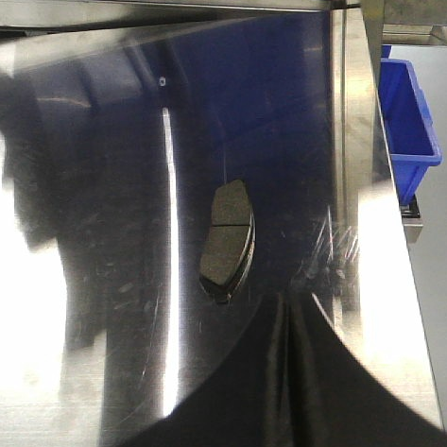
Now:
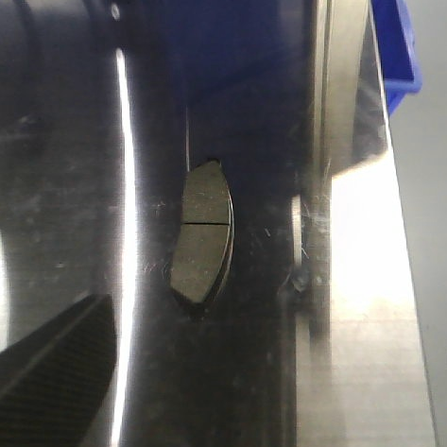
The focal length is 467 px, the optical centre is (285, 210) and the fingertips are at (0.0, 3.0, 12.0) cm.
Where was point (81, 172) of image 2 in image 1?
[131, 195]
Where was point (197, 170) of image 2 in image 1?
[224, 186]
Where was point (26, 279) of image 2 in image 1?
[82, 274]
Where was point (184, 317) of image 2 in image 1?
[210, 300]
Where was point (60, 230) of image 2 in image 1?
[112, 238]
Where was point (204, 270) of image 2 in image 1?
[227, 260]
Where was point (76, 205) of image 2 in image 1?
[125, 219]
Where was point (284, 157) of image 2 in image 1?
[299, 177]
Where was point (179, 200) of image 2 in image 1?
[209, 210]
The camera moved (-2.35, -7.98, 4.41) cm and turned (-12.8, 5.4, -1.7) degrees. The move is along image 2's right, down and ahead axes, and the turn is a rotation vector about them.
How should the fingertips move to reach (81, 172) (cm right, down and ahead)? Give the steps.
Same point in image 1: (131, 195)
Lens distortion: small
Without the rotation = (131, 195) rotated by (12.8, -5.4, 1.7) degrees = (76, 80)
Shift in y = 80 - 172 = -92 px
Pixels from centre = 80 - 210 = -130 px
Depth = (focal length * move down - pixels from centre * move ahead) / shift = (467 * (-7.98) - (-130) * 4.41) / (-92) = (-3726.66 - (-573.3)) / (-92) = -3153.36 / (-92) = 34.3 cm
Right of the camera: about -14.8 cm
Down from the camera: about -2.7 cm
From the fingertips = (right, down, depth) - fingertips = (-14.8, -2.7, 34.3) - (0.0, 3.0, 12.0) = (-14.8, -5.7, 22.3) cm
Between the fingers? no
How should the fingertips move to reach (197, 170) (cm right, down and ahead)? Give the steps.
Same point in image 1: (224, 186)
Lens distortion: small
Without the rotation = (224, 186) rotated by (12.8, -5.4, 1.7) degrees = (178, 74)
Shift in y = 74 - 170 = -96 px
Pixels from centre = 74 - 210 = -136 px
Depth = (focal length * move down - pixels from centre * move ahead) / shift = (467 * (-7.98) - (-136) * 4.41) / (-96) = (-3726.66 - (-599.76)) / (-96) = -3126.9 / (-96) = 32.6 cm
Right of the camera = (x - centre x) * depth / focal length = (197 - 285) * 32.6 / 467 = -6.1 cm
Down from the camera = (y - centre y) * depth / focal length = (170 - 210) * 32.6 / 467 = -2.8 cm
From the fingertips = (right, down, depth) - fingertips = (-6.1, -2.8, 32.6) - (0.0, 3.0, 12.0) = (-6.1, -5.8, 20.6) cm
Between the fingers? no
